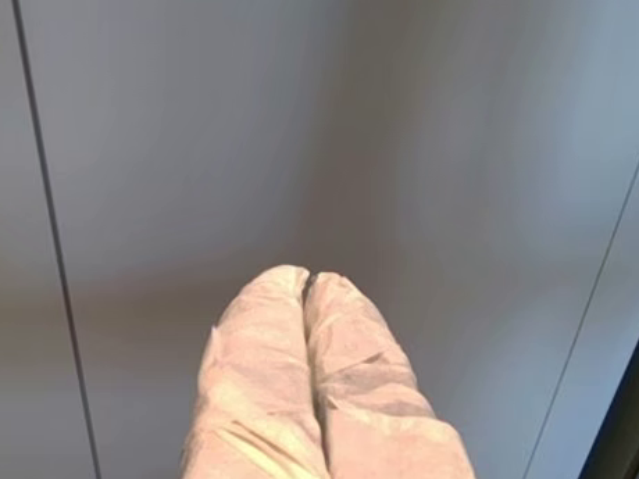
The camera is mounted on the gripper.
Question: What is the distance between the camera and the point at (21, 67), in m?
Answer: around 0.587 meters

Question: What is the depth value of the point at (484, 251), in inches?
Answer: around 31.0 inches

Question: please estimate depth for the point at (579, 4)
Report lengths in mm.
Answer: around 655 millimeters

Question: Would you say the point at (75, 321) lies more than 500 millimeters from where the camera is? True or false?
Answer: true

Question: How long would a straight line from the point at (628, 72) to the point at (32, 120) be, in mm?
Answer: around 423 millimeters

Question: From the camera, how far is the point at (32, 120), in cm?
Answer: around 61.2 centimeters

